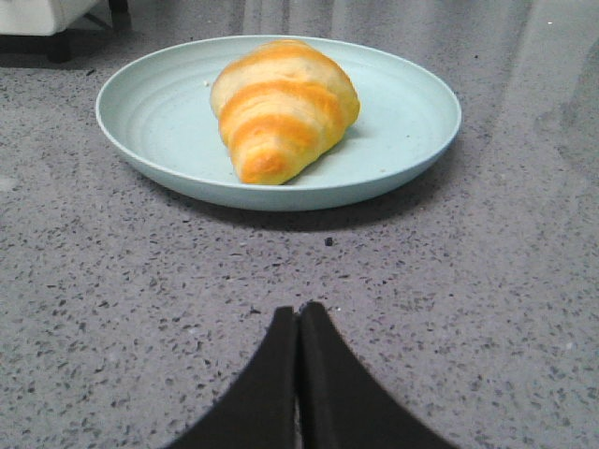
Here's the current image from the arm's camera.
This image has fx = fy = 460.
**Question:** Are my finger tips less than 30 centimeters off from the bread at <282, 108>? Return a boolean.
**Answer:** true

**Question:** Please estimate how far the pale green plate at <402, 122> lies ahead of the gripper tips along its pointing axis.
**Answer:** 18.9 centimeters

**Question:** Sideways and up-down adjustment to point the claw at the pale green plate at <402, 122>?
**Answer:** right by 6.4 centimeters, up by 2.5 centimeters

